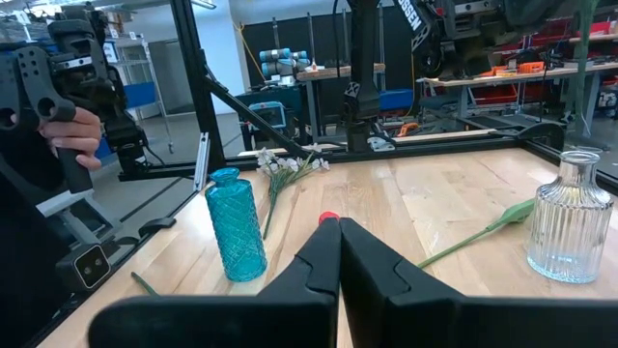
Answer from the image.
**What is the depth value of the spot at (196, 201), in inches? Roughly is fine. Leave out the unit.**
25

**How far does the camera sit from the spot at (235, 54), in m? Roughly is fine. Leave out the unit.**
5.01

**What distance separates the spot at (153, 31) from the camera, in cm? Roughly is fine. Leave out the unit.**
444

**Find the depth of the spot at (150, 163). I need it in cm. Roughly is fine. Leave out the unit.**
84

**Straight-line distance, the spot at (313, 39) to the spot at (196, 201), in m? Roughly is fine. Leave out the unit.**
4.20

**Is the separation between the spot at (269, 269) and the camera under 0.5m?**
Yes

